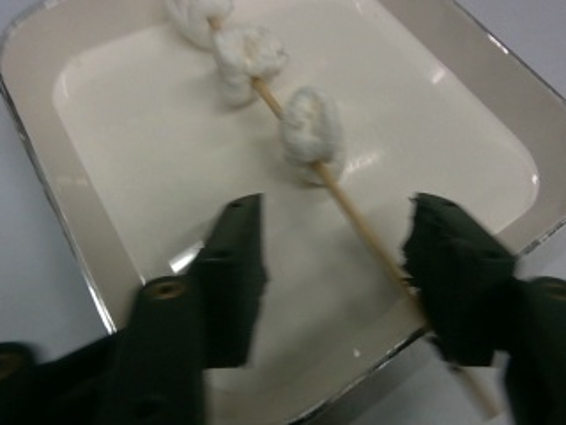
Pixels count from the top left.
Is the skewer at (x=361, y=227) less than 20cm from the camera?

Yep

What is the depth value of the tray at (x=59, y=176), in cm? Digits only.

10.9

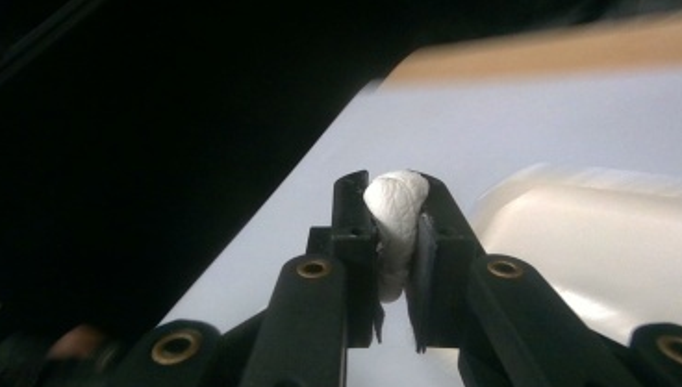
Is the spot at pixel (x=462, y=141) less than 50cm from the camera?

Yep

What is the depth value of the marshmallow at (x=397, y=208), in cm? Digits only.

9.0

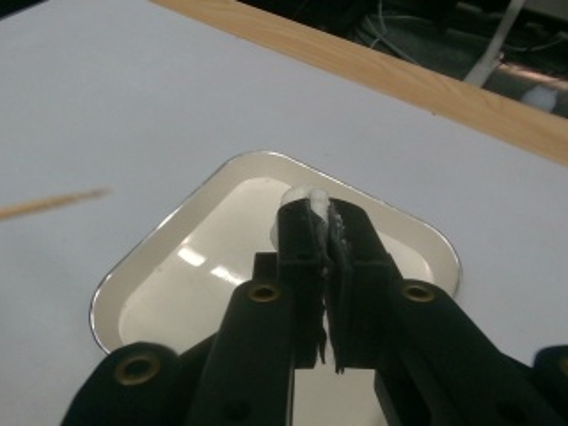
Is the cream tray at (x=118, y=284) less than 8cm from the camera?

Nope

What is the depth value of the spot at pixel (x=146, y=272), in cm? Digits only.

20.7

